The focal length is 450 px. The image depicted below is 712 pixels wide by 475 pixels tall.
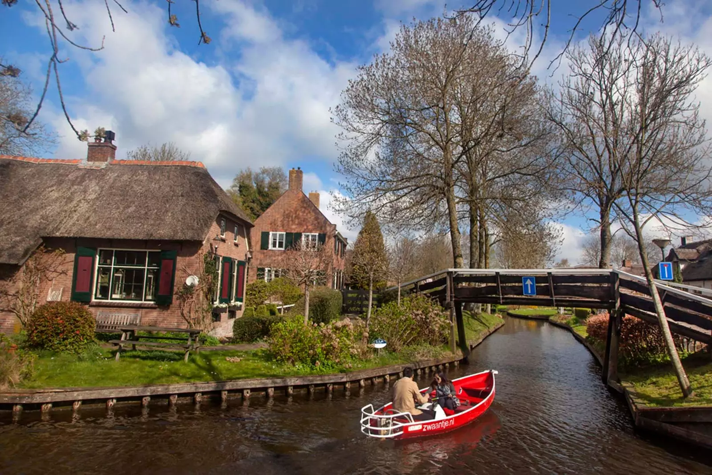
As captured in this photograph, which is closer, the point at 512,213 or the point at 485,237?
the point at 512,213

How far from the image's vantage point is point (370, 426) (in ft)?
28.7

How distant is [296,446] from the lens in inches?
336

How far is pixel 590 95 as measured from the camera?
1523 centimetres

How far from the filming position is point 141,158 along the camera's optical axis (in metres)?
35.5

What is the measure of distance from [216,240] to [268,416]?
28.3 feet

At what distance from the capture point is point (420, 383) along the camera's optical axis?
574 inches

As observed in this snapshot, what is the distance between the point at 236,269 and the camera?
19125mm

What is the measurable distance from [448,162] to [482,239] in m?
11.9

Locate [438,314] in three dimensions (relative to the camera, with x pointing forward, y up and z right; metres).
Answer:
(17.05, -2.89, 3.11)

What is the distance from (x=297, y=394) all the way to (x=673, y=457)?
8.33 metres

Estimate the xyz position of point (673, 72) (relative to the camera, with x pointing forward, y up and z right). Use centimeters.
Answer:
(1286, 469, 905)

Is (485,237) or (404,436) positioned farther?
(485,237)

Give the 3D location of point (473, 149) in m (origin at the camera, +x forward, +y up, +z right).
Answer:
(22.12, 4.29, 5.74)

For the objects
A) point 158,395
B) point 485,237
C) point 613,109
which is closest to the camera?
point 158,395

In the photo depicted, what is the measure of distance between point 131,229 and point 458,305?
42.6ft

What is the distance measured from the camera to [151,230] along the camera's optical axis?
15.7 metres

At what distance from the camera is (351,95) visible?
66.6 ft

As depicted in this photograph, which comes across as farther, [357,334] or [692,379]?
[357,334]

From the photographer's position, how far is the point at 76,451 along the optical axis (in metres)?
7.83

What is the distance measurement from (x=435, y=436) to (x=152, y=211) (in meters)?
12.5

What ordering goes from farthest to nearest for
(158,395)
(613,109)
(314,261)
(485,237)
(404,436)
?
1. (485,237)
2. (314,261)
3. (613,109)
4. (158,395)
5. (404,436)

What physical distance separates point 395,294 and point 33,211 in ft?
46.4
